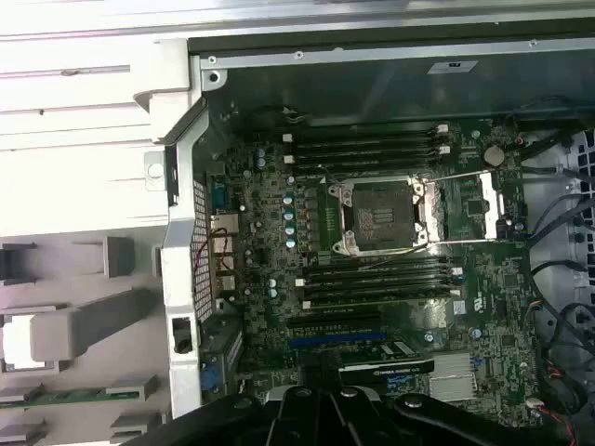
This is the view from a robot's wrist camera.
Prompt: How far into the scene is the motherboard socket seen at (381, 215), counting from the camera?
Response: 35.8cm

Prompt: Give the depth of pixel (528, 156) relative to the camera.
Response: 37.6cm

Prompt: Quick one: depth of pixel (495, 344)?
Response: 35.9cm

Prompt: Need depth of pixel (301, 97) from the camera.
Response: 28.1cm

Prompt: Compare the depth of pixel (55, 147) and pixel (72, 336); which is closer to the camera?
Response: Pixel (72, 336)

Prompt: Need depth of pixel (508, 216) from the camera.
Response: 36.3cm

